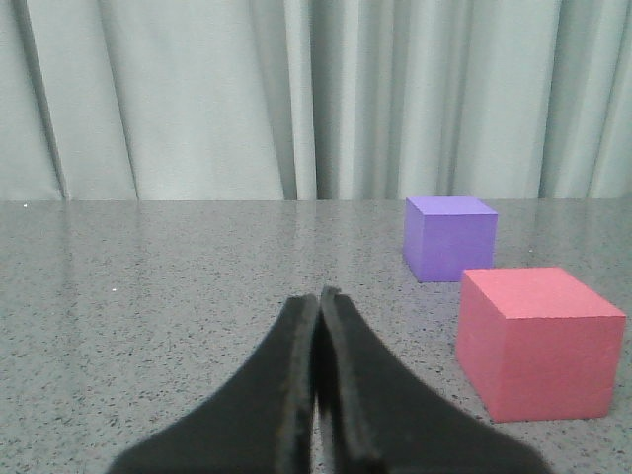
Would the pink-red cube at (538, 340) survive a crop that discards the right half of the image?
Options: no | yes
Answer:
no
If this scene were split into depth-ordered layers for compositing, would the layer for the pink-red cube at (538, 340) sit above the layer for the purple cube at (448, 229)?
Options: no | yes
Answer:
yes
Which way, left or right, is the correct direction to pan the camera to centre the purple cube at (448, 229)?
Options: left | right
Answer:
right
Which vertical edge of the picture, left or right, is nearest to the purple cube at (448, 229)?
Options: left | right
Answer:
right
